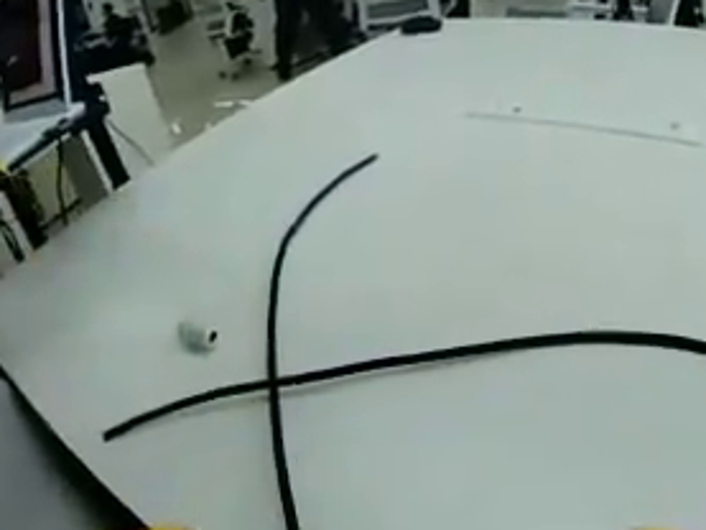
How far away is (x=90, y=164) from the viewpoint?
6.459 ft

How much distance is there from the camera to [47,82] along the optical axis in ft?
2.20

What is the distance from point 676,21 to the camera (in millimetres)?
1002

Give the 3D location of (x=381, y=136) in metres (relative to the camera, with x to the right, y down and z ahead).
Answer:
(0.033, -0.162, 0.662)

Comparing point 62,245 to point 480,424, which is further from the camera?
point 62,245

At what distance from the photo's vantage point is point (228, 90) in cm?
408.8

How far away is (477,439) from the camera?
0.919 ft

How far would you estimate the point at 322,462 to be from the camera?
0.967ft

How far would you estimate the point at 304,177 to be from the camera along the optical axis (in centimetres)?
61.3

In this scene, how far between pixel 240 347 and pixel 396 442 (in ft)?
0.51

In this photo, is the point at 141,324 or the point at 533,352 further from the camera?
the point at 141,324

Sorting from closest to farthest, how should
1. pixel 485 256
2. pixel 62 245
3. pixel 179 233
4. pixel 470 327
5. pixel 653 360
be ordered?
pixel 653 360, pixel 470 327, pixel 485 256, pixel 179 233, pixel 62 245

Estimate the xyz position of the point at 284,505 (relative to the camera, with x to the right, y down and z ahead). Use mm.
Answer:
(-40, 130, 270)

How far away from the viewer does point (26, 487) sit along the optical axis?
0.29 m

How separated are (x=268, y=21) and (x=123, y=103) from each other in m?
2.31

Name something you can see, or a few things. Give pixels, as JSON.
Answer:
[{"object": "cable", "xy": [493, 347]}]

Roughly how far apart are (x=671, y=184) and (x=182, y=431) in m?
0.46

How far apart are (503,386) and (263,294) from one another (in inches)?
8.72
